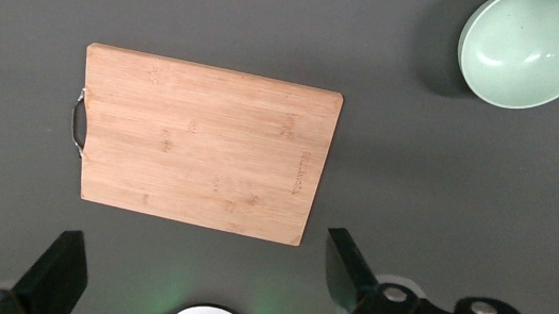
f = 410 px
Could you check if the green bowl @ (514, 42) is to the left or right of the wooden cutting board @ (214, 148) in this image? Right
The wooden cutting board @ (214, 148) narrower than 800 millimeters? Yep
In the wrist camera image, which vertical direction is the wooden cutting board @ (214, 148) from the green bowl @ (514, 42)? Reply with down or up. Down
